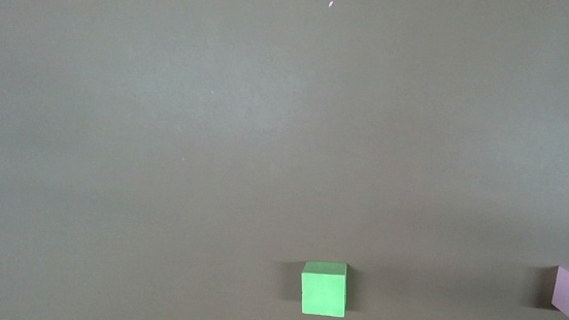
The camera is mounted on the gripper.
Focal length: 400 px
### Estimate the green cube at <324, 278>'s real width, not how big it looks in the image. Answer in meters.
I'd put it at 0.06 m.

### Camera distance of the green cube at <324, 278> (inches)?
About 21 in from the camera.

